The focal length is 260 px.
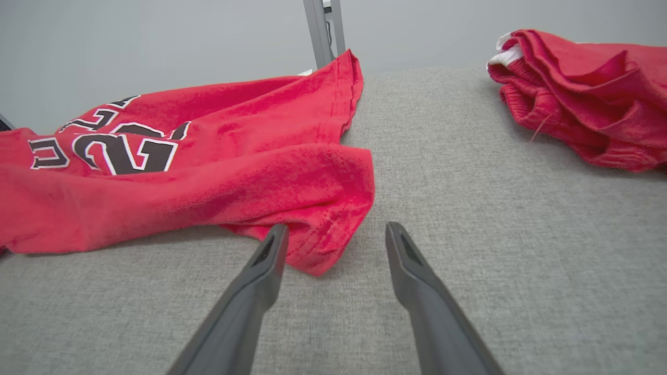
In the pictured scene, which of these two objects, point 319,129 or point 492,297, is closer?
point 492,297

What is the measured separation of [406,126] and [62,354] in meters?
0.24

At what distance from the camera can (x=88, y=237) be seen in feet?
0.50

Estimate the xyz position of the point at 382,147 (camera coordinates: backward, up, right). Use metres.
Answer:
(-0.178, 0.041, 0.035)

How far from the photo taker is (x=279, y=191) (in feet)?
0.40

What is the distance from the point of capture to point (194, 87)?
24.7 centimetres

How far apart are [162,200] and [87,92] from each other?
31.89 inches

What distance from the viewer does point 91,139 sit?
19.3 cm

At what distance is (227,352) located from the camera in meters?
0.06

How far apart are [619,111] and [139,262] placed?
0.849ft

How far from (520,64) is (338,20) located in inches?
17.54

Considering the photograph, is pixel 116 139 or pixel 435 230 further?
pixel 116 139

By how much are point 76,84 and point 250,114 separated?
744 mm

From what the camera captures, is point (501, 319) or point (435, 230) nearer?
point (501, 319)

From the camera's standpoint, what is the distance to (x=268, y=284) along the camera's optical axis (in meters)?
0.08

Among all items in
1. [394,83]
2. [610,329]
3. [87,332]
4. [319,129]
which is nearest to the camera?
[610,329]

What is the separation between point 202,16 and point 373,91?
0.48 m

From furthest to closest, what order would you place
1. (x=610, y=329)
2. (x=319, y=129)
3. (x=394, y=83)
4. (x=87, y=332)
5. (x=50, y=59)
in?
(x=50, y=59) > (x=394, y=83) > (x=319, y=129) > (x=87, y=332) > (x=610, y=329)

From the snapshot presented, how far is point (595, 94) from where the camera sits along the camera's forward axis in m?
0.12

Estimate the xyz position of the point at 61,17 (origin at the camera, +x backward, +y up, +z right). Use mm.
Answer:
(-521, 414, -591)

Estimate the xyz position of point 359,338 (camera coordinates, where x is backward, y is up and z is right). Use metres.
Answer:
(-0.099, -0.051, 0.011)

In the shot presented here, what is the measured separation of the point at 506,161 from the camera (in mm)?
151

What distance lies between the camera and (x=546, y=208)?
125 mm
